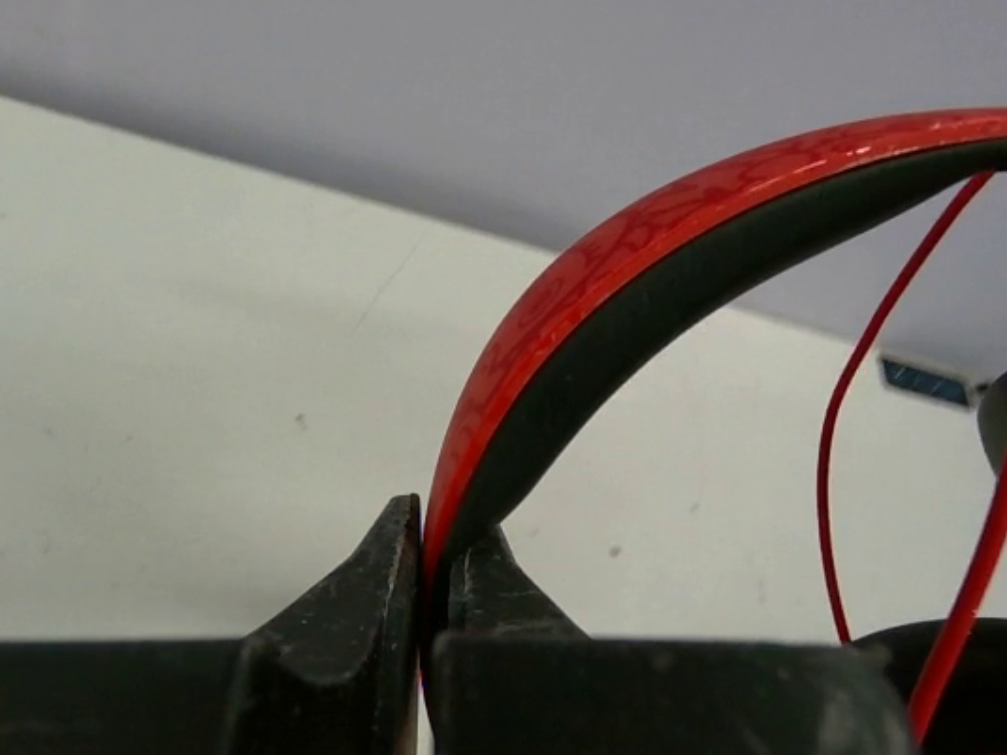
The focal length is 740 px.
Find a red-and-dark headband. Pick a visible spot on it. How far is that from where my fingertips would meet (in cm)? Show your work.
Where the fingertips would meet: pixel (446, 519), depth ≈ 14.9 cm
Red-and-dark headband: pixel (727, 226), depth ≈ 9.9 cm
Ahead = object depth - fingertip depth = 9.9 - 14.9 = -5.0 cm
Right of the fingertips ≈ 3.9 cm
Down from the fingertips ≈ -4.5 cm
Straight-line distance = √(ahead² + right² + down²) = √((-5.0)² + 3.9² + (-4.5)²) = 7.8 cm
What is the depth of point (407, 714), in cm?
9.6
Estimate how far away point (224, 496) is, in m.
0.383
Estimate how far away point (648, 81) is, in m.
0.409
